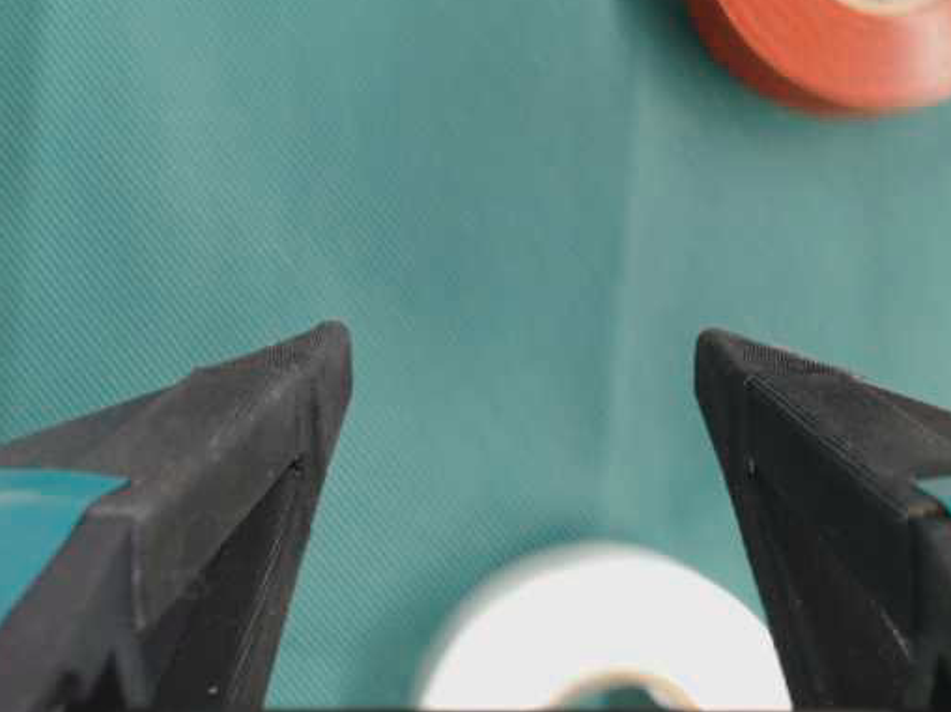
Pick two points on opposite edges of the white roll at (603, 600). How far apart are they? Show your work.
Actual size ≈ 2.8 cm
Edge pixels: (603, 689), (604, 543)
Size in pixels = sqrt((604 - 603)^2 + (689 - 543)^2) = 146 px
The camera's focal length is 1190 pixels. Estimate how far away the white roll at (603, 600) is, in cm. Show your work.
Depth = focal length * actual size / size in pixels = 1190 * 2.8 / 146 = 22.8 cm
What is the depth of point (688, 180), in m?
0.245
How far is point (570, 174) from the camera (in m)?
0.241
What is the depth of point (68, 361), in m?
0.226
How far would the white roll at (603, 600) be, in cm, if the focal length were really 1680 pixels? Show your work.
Depth = focal length * actual size / size in pixels = 1680 * 2.8 / 146 = 32.2 cm
